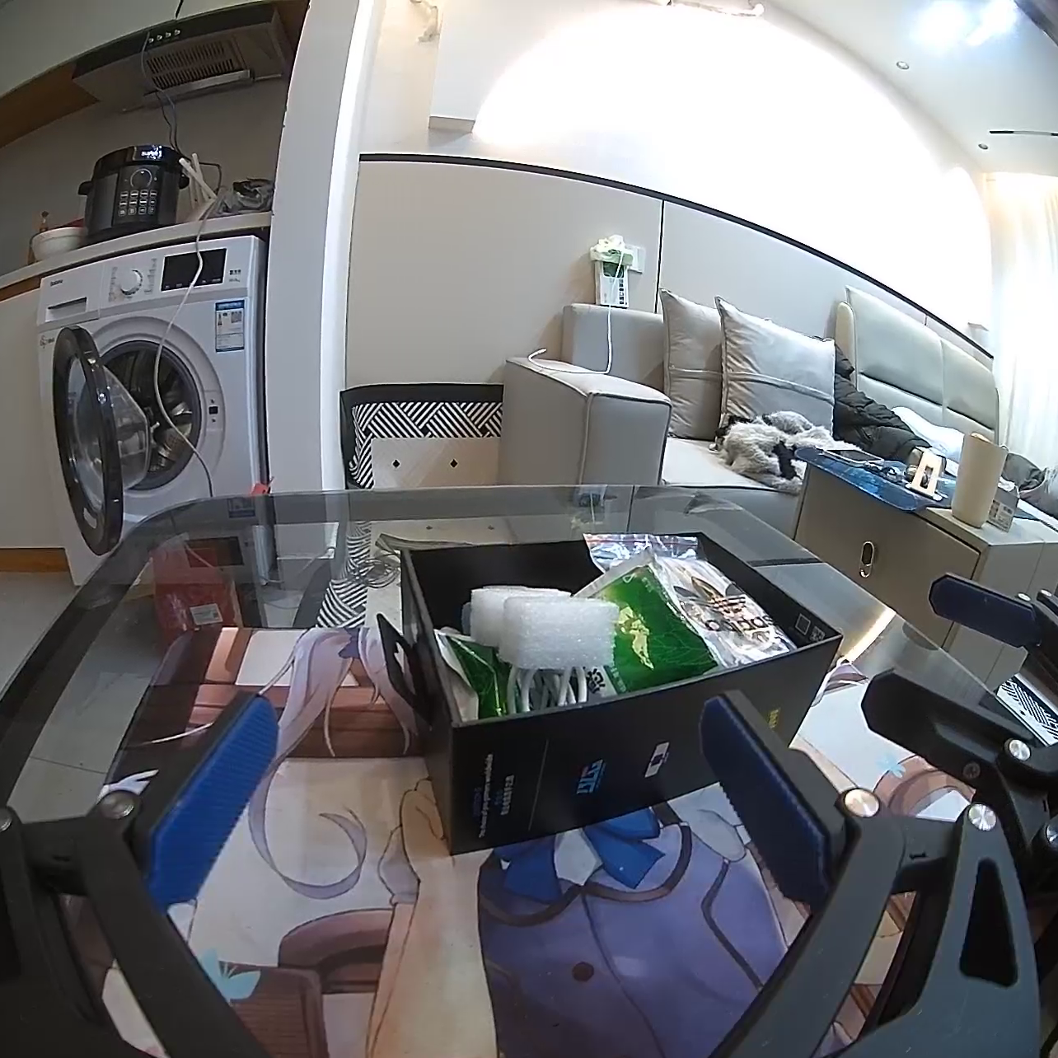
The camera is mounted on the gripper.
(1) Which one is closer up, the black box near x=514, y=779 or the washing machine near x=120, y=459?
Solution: The closer one is the black box.
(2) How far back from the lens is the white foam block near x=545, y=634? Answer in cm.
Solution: 16.8 cm from the camera.
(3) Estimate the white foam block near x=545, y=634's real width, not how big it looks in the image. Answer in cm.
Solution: Looks like 2.5 cm.
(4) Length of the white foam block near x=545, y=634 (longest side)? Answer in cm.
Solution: About 3.9 cm.
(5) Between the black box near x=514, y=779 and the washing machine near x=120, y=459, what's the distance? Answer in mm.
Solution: Somewhere around 930 mm.
